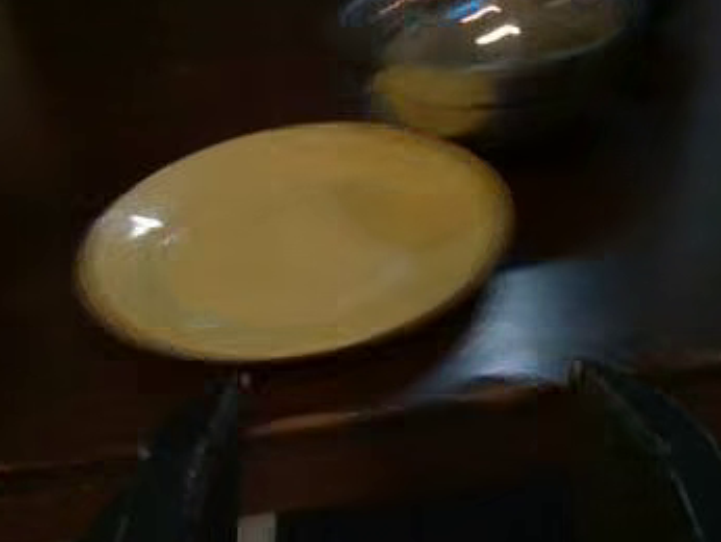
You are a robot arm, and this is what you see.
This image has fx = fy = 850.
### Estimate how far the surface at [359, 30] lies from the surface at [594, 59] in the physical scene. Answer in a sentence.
They're about 0.146 metres apart.

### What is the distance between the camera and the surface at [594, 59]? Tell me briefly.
About 0.427 metres.

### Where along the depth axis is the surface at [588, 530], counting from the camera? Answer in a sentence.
Its depth is about 0.100 metres.

